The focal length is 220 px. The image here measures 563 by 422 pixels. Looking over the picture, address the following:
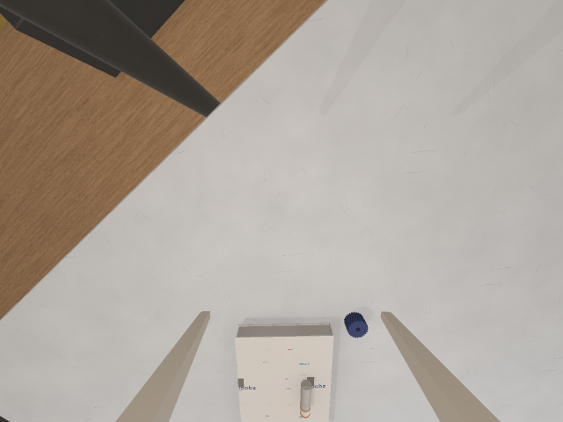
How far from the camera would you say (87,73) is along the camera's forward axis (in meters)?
1.055

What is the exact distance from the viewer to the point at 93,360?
0.311 metres

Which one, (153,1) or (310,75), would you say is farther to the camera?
(153,1)

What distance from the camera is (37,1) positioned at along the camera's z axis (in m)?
0.246

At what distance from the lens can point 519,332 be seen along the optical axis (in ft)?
1.017

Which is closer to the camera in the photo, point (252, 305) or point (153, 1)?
point (252, 305)

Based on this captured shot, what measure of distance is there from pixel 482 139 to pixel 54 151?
169.3 cm

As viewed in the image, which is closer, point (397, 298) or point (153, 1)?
point (397, 298)

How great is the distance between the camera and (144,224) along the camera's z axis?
0.263 metres

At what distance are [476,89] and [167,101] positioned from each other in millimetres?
1234

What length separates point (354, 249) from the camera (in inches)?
10.81

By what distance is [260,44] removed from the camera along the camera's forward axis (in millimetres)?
1035

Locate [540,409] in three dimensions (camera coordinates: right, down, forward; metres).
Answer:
(0.414, 0.317, 0.347)

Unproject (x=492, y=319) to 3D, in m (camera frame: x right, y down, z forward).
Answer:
(0.295, 0.152, 0.304)

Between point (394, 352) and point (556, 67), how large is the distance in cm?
38.8

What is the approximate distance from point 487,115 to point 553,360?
1.253 ft

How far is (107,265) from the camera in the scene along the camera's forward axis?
27.5 centimetres
